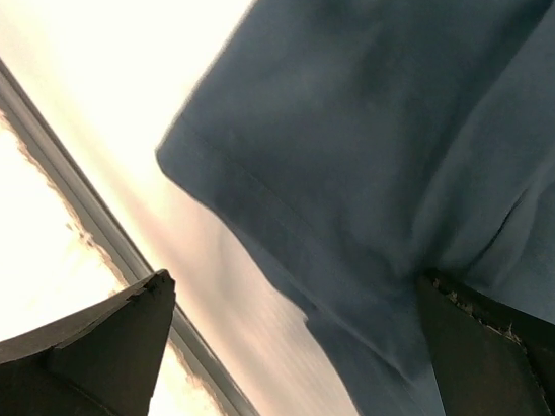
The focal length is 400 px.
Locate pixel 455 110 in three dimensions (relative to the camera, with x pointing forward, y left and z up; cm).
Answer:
(13.0, -5.9, 3.3)

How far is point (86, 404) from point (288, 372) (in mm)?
125

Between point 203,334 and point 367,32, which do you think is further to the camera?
point 203,334

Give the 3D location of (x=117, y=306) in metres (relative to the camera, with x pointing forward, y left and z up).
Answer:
(0.107, 0.043, -0.026)

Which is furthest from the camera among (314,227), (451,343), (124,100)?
(124,100)

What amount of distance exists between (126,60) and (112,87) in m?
0.02

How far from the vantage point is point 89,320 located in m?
0.10

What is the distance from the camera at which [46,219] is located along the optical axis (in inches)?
9.45

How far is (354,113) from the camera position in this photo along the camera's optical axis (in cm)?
14.6

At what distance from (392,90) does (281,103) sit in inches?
1.67

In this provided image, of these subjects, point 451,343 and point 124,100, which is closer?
point 451,343

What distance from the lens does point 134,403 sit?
4.40 inches

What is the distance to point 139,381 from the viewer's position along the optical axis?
0.12 metres

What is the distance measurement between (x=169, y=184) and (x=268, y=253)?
65 millimetres

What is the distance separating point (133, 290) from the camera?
12.2 centimetres

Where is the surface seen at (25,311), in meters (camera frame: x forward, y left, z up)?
(0.279, 0.175, -0.072)

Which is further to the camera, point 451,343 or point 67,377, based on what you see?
point 451,343

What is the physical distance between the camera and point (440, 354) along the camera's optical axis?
0.12 meters

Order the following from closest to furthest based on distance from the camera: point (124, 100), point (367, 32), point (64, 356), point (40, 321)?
point (64, 356) < point (367, 32) < point (124, 100) < point (40, 321)

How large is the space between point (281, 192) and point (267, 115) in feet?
0.10

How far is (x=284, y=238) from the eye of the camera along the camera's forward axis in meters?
0.17

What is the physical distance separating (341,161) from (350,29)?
0.154 ft

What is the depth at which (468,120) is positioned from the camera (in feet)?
0.42
